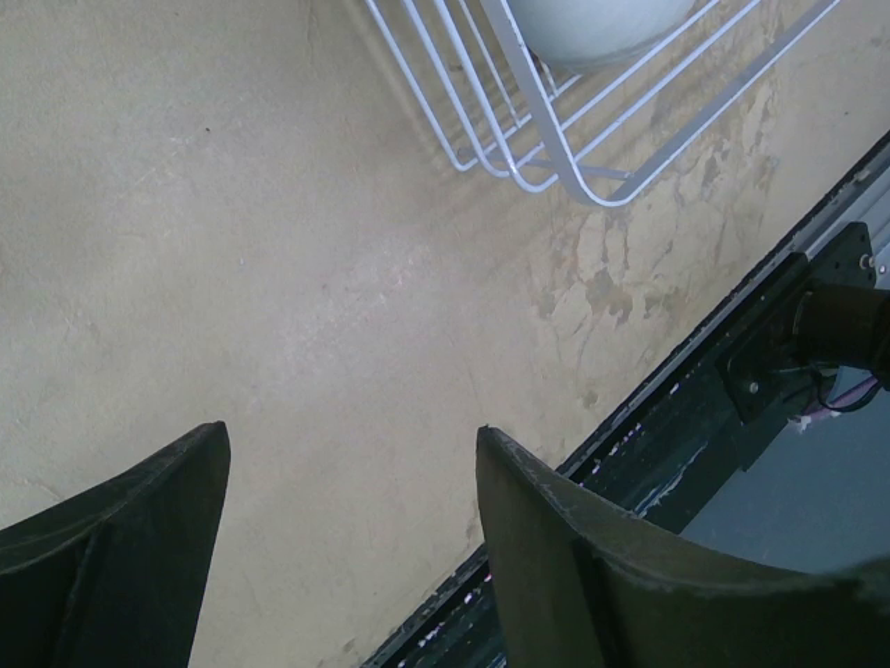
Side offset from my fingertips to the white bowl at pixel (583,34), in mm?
Something like 102 millimeters to the right.

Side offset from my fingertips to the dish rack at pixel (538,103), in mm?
Something like 62 millimeters to the right.

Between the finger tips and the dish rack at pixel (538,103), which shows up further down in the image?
In the image, the finger tips appear further down.

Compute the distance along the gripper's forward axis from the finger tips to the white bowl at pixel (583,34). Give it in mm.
Estimated 211 millimeters.

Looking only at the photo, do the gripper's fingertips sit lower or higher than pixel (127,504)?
In the photo, the gripper's fingertips appear higher than pixel (127,504).

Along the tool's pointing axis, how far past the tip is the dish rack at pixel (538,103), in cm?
11.9 centimeters forward.

